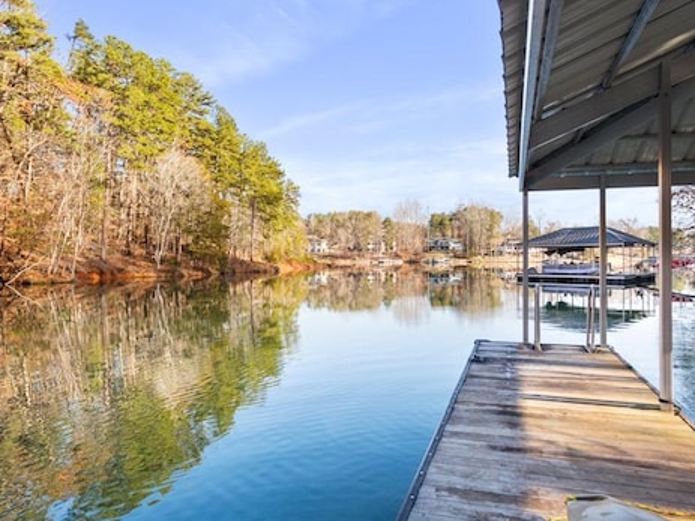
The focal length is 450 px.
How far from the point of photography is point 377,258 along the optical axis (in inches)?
2585

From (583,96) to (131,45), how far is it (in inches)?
1205

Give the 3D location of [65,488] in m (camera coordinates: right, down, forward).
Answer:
(-2.28, 1.86, 4.05)

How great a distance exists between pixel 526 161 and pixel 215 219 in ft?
90.1

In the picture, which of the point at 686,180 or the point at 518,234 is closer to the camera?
the point at 686,180

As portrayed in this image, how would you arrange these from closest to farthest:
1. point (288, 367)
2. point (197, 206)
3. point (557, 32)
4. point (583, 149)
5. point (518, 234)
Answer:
point (557, 32)
point (583, 149)
point (288, 367)
point (197, 206)
point (518, 234)

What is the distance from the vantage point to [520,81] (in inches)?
102

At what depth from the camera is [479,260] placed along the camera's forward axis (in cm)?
5810

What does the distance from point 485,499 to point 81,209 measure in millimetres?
24049

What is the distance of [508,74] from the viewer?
2516 mm

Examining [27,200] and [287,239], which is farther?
[287,239]

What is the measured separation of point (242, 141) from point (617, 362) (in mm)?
35970

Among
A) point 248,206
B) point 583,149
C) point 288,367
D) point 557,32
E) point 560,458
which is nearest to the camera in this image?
point 557,32

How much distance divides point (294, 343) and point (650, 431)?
7.67m

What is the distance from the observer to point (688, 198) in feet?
74.2

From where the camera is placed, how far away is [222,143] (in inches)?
1363

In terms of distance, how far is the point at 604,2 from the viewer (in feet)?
6.32

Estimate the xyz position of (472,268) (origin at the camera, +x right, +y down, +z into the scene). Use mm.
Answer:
(14965, 873, 52861)

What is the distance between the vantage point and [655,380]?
20.2ft

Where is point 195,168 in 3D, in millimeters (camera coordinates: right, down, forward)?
(-9520, -5883, 30153)

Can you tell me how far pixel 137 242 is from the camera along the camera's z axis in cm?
3178

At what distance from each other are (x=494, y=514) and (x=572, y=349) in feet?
14.4

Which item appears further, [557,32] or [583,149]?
[583,149]
